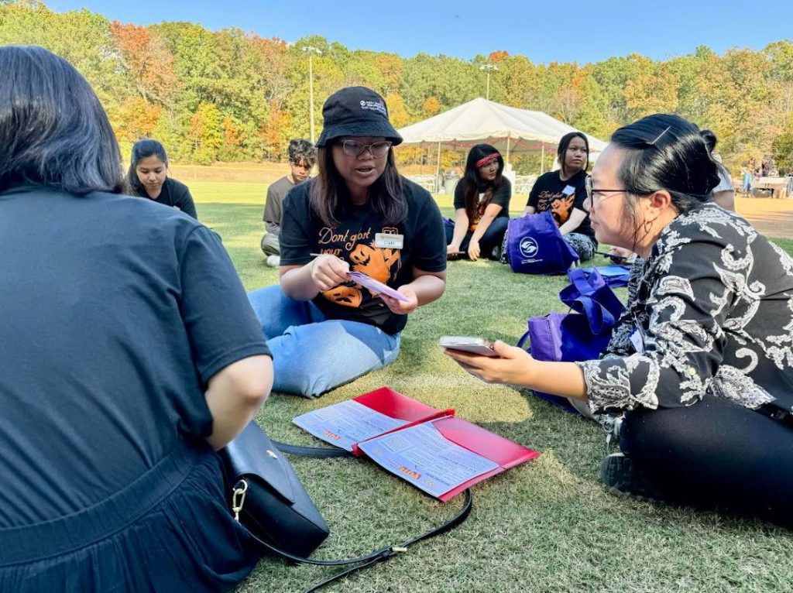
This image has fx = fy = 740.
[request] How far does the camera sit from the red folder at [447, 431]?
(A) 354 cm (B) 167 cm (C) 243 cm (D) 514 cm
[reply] B
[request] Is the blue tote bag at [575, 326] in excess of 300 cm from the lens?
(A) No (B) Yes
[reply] A
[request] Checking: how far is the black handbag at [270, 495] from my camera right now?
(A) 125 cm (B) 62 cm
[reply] A
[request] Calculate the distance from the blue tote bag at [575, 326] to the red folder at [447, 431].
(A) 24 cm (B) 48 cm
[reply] B
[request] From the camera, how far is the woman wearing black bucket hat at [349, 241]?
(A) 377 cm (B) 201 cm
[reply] B
